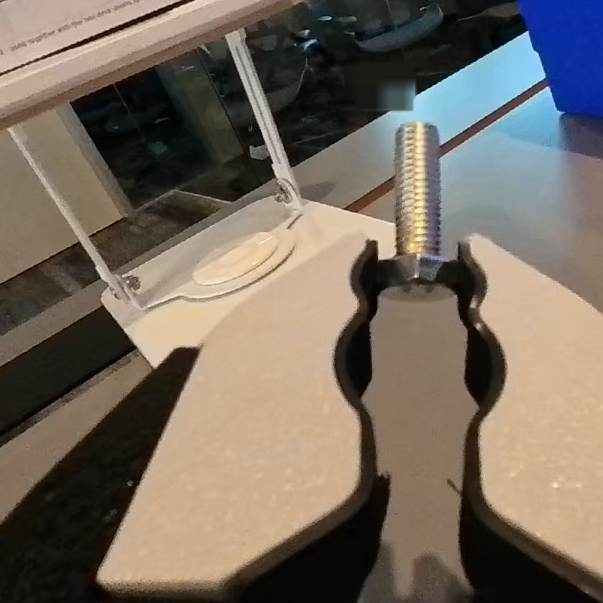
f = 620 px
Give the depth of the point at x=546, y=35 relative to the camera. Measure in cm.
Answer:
About 41.4 cm
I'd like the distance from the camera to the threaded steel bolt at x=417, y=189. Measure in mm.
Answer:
About 126 mm
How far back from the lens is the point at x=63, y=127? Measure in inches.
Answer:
About 145.0 in
